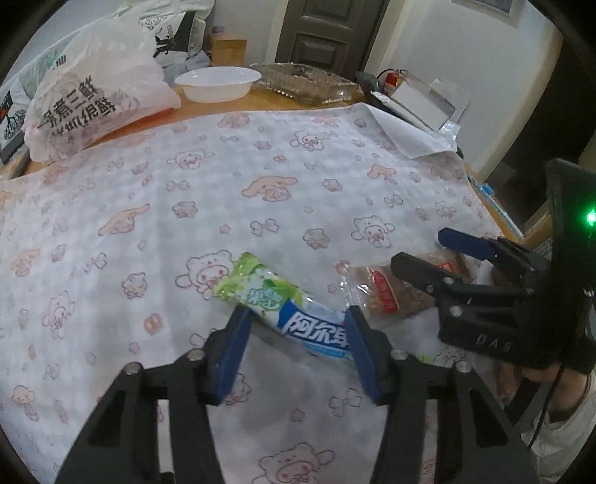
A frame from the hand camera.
What is the distance between the camera and the spot at (290,111)? -> Around 28.1 centimeters
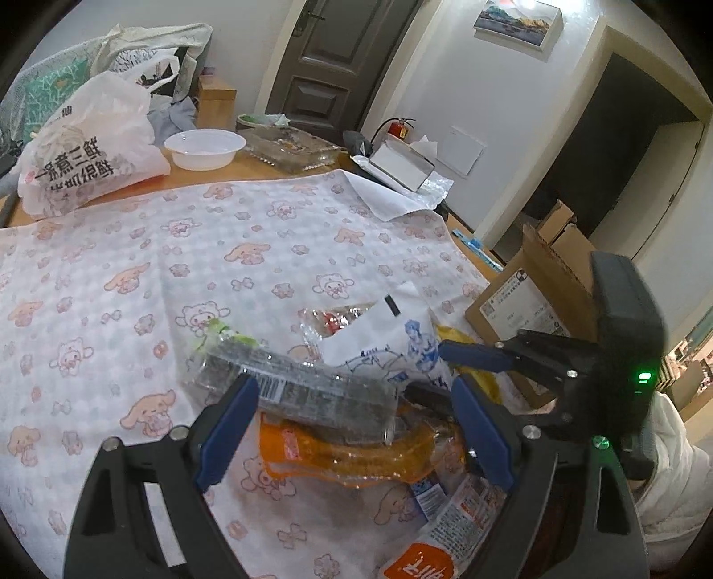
What is the distance between the camera and the spot at (145,387)? -> Around 14.1 centimeters
